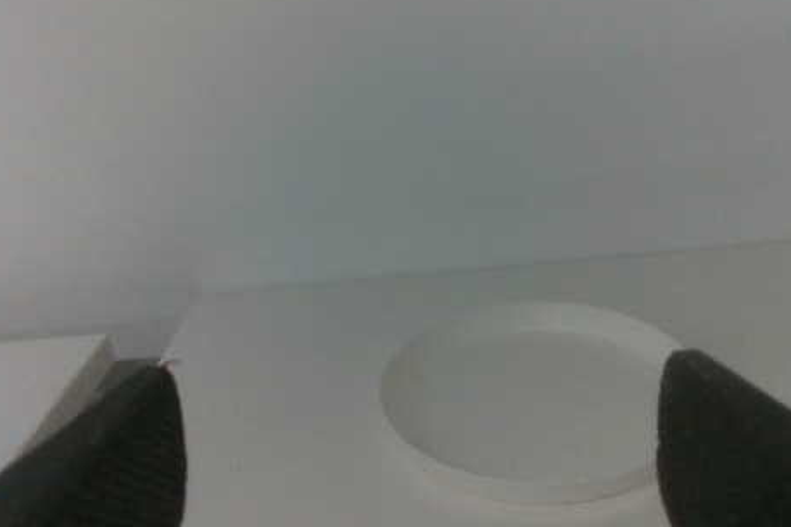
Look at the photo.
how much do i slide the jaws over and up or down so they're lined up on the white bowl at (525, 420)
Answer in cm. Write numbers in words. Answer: Right seven centimetres, down twenty centimetres.
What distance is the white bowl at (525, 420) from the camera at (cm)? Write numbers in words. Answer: Forty-six centimetres.
